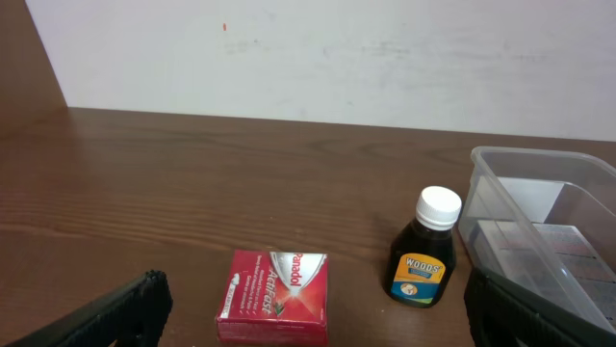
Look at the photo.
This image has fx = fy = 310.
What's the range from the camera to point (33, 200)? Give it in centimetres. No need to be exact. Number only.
39
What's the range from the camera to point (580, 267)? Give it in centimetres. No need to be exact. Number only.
32
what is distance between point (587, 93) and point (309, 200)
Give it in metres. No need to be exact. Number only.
0.55
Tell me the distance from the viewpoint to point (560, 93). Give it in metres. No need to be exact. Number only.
0.56
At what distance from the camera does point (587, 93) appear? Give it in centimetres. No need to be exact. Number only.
55
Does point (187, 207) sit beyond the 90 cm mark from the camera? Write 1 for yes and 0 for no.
0
